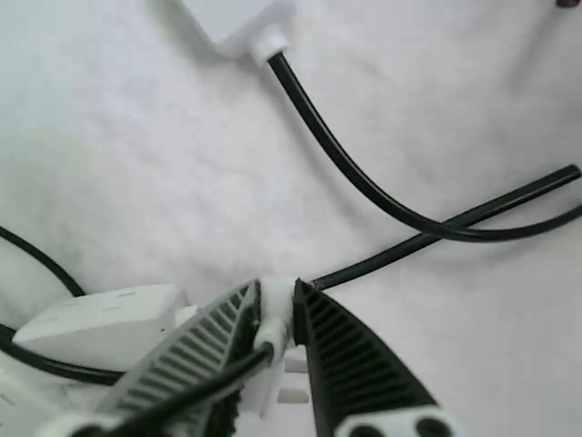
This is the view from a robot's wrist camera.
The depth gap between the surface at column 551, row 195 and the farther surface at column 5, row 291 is 25 millimeters.
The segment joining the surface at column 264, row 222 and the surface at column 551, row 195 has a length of 101 millimeters.
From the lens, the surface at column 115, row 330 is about 144 millimeters away.
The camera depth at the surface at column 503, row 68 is 136 millimeters.
